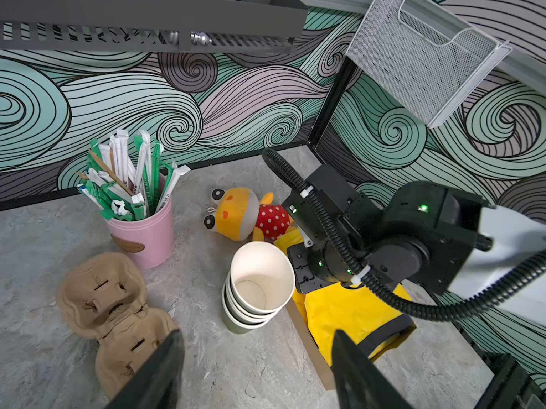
(1) Which horizontal direction in the frame should the gripper slide to get away from the plush toy?
A: left B: right
Solution: B
(2) Move the pink cup, not the camera: which way, horizontally, gets it centred in the image?
A: left B: right
Solution: B
